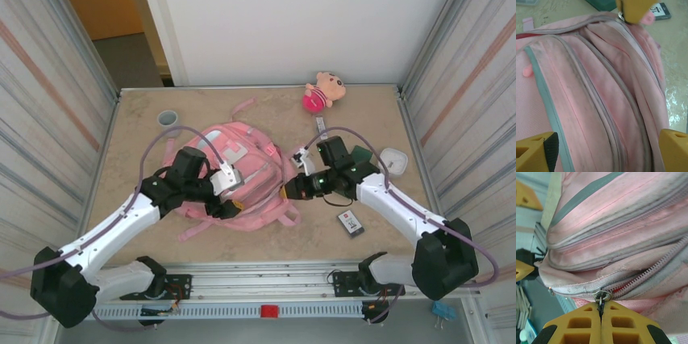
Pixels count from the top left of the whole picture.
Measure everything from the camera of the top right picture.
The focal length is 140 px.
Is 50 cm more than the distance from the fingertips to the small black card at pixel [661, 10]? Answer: yep
